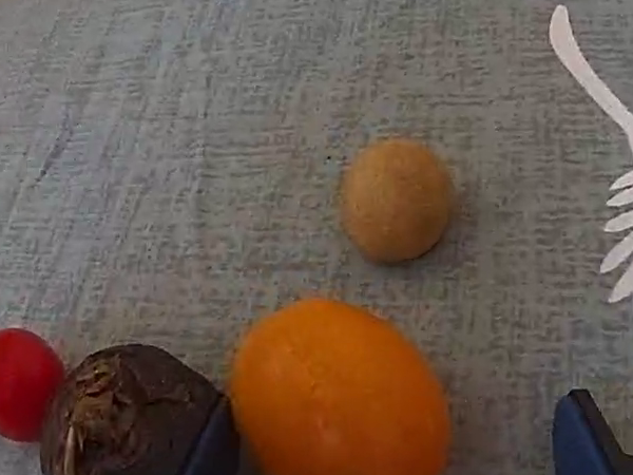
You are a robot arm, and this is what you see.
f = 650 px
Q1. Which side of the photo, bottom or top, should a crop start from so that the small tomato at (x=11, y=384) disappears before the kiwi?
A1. Bottom

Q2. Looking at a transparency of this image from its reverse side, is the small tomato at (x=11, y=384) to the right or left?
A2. Right

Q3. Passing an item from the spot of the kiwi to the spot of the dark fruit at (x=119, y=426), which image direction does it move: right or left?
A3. Left

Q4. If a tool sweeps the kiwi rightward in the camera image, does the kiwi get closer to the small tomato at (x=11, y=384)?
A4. No

